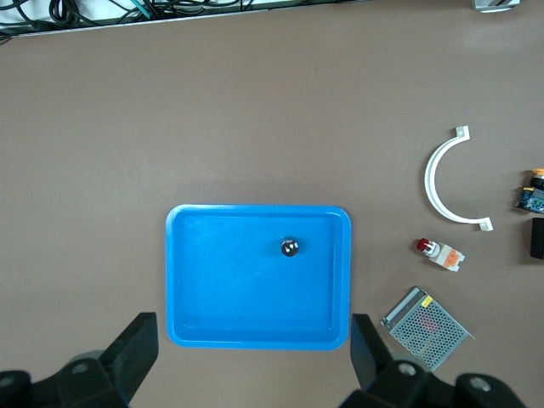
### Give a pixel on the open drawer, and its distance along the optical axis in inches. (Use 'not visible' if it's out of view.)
not visible

